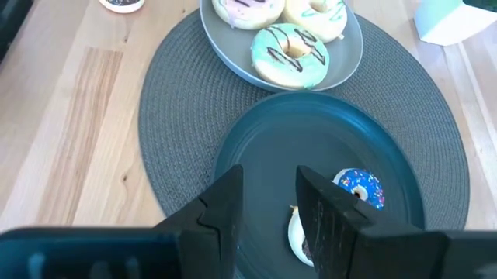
Is the blue-purple sprinkled mini donut at pixel (354, 179) within reach for the gripper fingertips if they can only go 6.6 cm in a straight line? Reply YES or NO. NO
On the screen, to get to the blue-purple sprinkled mini donut at pixel (354, 179), which vertical direction does the dark plate at pixel (303, 128) need to take? Down
With a forward move of 7 cm, do the fingertips end up beyond where they'd be level with the dark plate at pixel (303, 128)? Reply YES or NO. NO
For the blue-purple sprinkled mini donut at pixel (354, 179), the stationary target, which direction must the grey plate at pixel (230, 39) be moved horizontally in the image? Right
Tell me the move, in the camera's own directions (left/right, up/down, forward/back), that brings the grey plate at pixel (230, 39) to where the dark plate at pixel (303, 128) is. Answer in cm. Right: 7.6 cm, down: 9.9 cm, back: 2.1 cm
